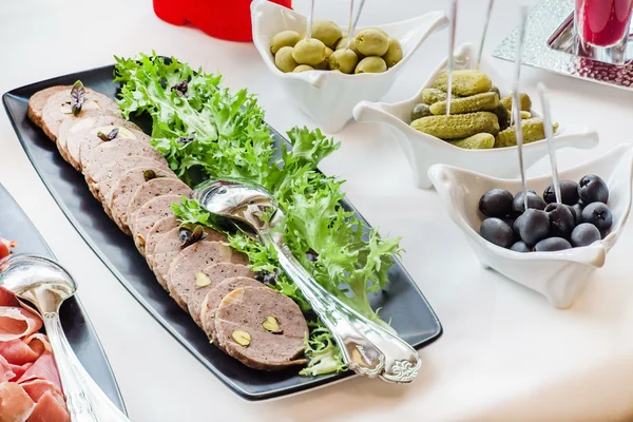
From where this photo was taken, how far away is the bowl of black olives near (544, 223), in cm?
Roughly 70.9 centimetres.
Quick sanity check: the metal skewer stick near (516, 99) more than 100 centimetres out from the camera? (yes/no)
No.
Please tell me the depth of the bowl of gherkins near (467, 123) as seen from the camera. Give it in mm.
Roughly 795 millimetres.
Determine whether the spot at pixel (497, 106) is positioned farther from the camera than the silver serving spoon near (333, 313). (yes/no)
Yes.
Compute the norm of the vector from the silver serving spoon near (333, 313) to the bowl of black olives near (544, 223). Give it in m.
Roughly 0.134 metres.
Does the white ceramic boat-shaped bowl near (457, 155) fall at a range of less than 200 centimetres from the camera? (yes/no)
Yes.
